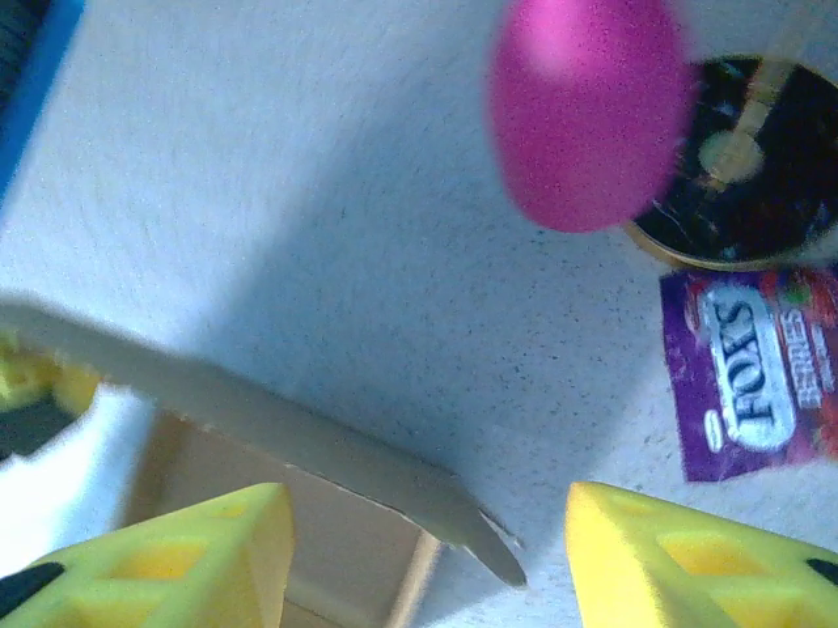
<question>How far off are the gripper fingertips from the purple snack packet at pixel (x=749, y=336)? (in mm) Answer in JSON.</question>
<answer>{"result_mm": 291}</answer>
